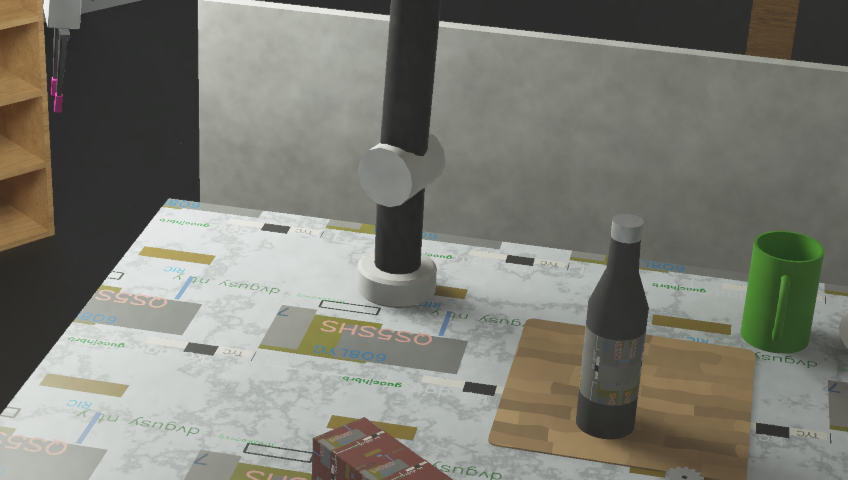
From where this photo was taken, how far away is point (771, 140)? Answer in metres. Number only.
2.18
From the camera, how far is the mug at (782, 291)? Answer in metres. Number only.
1.85
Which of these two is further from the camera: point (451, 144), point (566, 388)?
point (451, 144)
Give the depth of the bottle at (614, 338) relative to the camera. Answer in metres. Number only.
1.68
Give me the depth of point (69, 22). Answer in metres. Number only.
2.08
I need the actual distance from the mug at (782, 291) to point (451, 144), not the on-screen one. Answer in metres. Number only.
0.57
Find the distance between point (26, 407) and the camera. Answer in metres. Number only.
1.74
